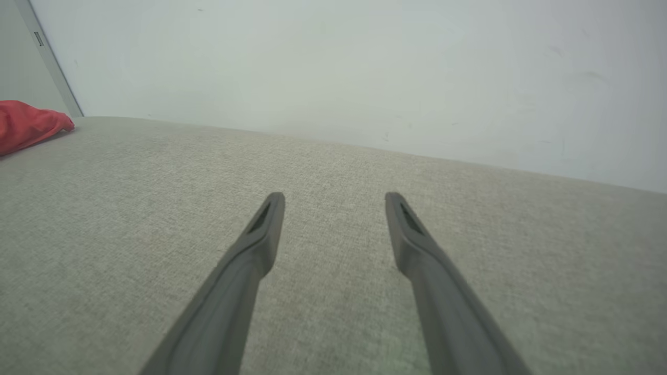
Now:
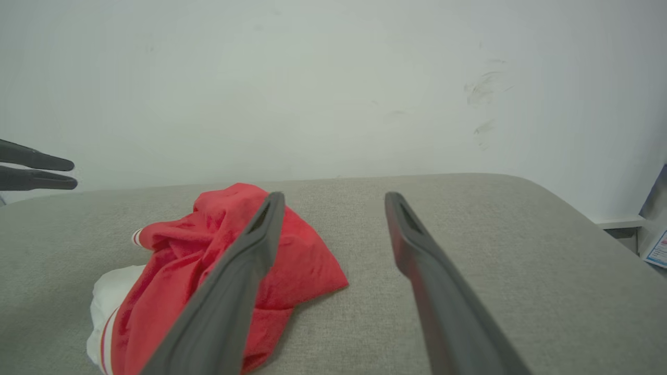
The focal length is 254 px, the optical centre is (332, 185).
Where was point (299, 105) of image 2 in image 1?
[429, 41]
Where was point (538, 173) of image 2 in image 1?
out of view
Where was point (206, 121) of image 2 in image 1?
[293, 51]
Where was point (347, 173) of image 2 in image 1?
[472, 159]
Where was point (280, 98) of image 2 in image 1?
[403, 27]
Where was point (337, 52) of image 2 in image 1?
out of view
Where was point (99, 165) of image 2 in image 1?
[170, 94]
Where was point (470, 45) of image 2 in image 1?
out of view
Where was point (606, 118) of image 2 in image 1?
out of view
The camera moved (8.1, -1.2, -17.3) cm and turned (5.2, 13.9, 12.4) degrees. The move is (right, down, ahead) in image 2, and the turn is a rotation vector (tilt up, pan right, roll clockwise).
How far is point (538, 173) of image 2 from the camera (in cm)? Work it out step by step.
Same point in image 1: out of view, so can't triangulate
Depth by eye: about 63.7 cm
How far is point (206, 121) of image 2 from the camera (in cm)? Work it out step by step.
Same point in image 1: (293, 51)
Lens distortion: small
Without the rotation = (293, 51) rotated by (-5.2, -13.9, -12.4) degrees = (202, 88)
Shift in y = 88 - 121 = -33 px
Pixels from centre = 88 - 185 = -97 px
Depth = (focal length * move down - pixels from centre * move ahead) / shift = (254 * (-1.2) - (-97) * (-17.3)) / (-33) = (-304.8 - 1678.1) / (-33) = -1982.9 / (-33) = 60.1 cm
